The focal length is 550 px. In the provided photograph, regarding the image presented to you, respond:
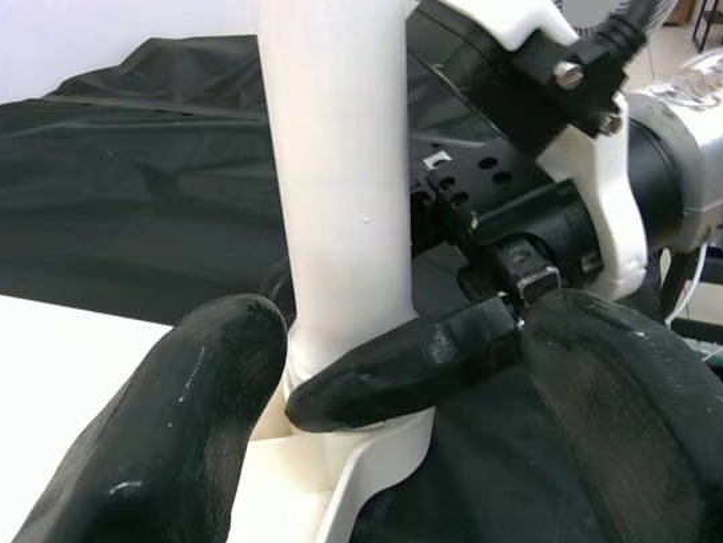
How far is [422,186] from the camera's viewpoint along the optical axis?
0.580ft

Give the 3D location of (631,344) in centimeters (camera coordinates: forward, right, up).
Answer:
(7.2, 3.6, -1.0)

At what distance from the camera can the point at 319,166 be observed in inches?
5.52

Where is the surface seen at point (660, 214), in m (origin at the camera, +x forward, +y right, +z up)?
(0.169, 0.094, 0.018)

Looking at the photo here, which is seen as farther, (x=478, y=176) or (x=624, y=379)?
(x=478, y=176)

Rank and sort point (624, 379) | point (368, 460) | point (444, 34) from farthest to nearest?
point (368, 460) → point (444, 34) → point (624, 379)

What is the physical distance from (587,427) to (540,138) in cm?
8.5

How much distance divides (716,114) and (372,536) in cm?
18.9

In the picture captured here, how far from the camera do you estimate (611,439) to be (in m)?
0.072

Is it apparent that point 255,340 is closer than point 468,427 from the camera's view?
Yes

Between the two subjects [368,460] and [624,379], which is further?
[368,460]

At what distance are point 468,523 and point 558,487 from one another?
4.0 centimetres

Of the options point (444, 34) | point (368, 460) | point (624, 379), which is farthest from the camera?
point (368, 460)

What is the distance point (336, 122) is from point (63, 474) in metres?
0.099

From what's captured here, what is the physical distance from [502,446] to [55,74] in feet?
2.095

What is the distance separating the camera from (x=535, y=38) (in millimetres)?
123

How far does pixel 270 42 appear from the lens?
129 millimetres

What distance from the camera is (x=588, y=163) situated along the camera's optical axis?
5.71 inches

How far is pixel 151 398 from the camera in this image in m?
0.064

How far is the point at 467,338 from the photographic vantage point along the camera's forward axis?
142 mm

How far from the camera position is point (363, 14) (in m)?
0.120

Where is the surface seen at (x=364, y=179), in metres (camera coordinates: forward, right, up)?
(0.140, 0.001, 0.024)

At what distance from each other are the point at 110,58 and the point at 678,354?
2.482 feet
